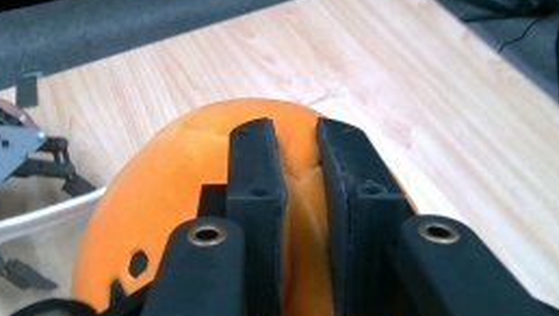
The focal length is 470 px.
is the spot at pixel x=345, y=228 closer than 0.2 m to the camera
Yes
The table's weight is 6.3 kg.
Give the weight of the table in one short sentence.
The table weighs 6.3 kg.
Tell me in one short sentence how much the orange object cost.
The photo doesn't show what the orange object cost.
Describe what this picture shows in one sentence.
A black two-fingered gripper is positioned over a rounded orange object on a light wood-grain surface, with part of some other dark and grey equipment at the left edge.
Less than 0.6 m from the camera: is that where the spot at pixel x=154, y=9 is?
No
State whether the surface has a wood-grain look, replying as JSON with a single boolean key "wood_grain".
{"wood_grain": true}
